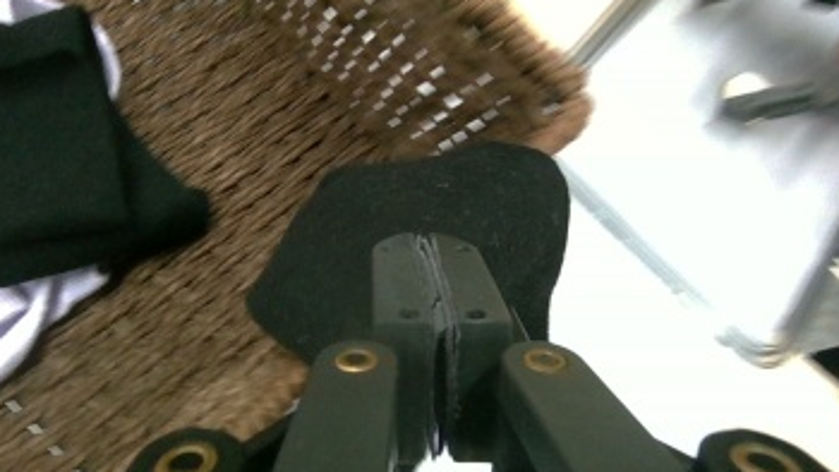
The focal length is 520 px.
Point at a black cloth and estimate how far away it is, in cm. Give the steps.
Position in the image: (17, 180)
Edges: (32, 18), (36, 277)
Size in pixels = sqrt((36 - 32)^2 + (277 - 18)^2) = 259 px
Real size ≈ 8.7 cm
Distance = focal length * real size / size in pixels = 520 * 8.7 / 259 = 17.5 cm
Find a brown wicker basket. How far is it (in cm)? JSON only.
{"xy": [298, 75], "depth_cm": 25.4}
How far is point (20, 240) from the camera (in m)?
0.166
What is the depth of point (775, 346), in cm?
28.8
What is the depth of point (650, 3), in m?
0.332
